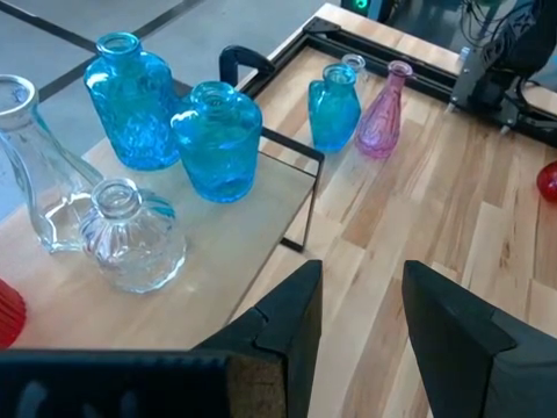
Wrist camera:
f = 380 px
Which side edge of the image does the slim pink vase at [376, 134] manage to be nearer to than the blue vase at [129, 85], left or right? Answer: Right.
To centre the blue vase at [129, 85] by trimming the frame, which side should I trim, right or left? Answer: Right.
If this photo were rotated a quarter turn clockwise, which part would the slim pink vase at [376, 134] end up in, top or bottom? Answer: Bottom.
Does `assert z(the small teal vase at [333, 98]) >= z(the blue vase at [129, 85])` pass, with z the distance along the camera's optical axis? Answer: Yes.
